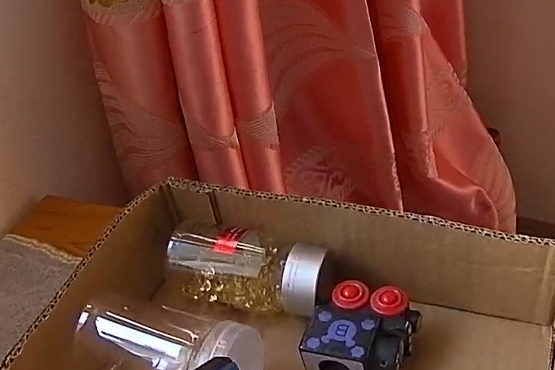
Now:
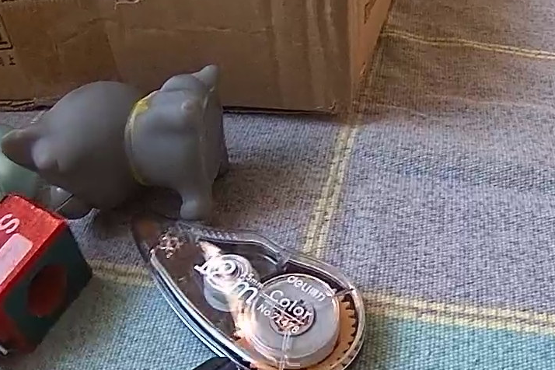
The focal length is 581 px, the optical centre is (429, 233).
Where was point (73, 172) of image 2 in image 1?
out of view
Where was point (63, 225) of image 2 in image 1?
out of view
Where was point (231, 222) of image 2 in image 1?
out of view
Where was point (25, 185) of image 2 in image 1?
out of view
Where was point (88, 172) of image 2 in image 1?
out of view
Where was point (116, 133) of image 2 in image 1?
out of view
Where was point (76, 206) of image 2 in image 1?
out of view
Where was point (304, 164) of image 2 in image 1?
out of view
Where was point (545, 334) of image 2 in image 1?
out of view
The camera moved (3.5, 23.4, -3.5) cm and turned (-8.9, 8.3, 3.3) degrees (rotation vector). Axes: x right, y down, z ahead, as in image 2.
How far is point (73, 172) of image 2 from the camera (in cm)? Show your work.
Same point in image 1: out of view, so can't triangulate
Depth: about 15.7 cm
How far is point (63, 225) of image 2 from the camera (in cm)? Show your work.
Same point in image 1: out of view, so can't triangulate
Depth: about 15.2 cm
